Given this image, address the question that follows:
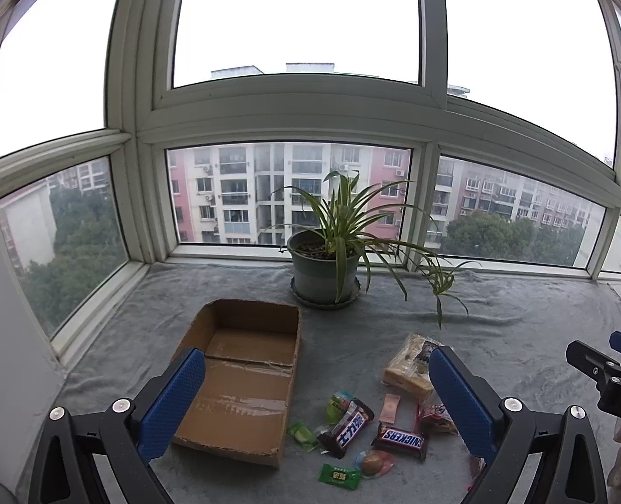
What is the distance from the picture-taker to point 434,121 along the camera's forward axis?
481mm

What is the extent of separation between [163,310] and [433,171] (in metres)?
0.663

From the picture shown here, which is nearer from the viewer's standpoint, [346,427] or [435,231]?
[346,427]

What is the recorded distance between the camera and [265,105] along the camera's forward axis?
496 millimetres

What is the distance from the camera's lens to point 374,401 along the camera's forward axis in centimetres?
33.2

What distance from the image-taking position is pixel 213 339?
425mm

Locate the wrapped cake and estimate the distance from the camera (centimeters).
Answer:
(407,367), 34.3 centimeters

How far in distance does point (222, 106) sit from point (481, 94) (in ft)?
2.026

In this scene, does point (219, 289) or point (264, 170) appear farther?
point (264, 170)

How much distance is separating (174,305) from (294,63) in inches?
23.06

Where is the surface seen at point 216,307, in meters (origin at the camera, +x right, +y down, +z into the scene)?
(-0.166, 0.095, 0.444)

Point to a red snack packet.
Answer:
[436,414]

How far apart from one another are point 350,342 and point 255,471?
0.887 feet

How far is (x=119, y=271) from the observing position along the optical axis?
57.6cm

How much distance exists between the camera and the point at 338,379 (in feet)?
1.213

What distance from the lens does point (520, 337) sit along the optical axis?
421 millimetres

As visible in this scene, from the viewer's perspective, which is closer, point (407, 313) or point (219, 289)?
point (407, 313)

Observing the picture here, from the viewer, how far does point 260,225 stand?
27.32 inches

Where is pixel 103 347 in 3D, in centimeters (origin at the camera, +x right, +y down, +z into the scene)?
(-40.4, 17.5, 37.9)
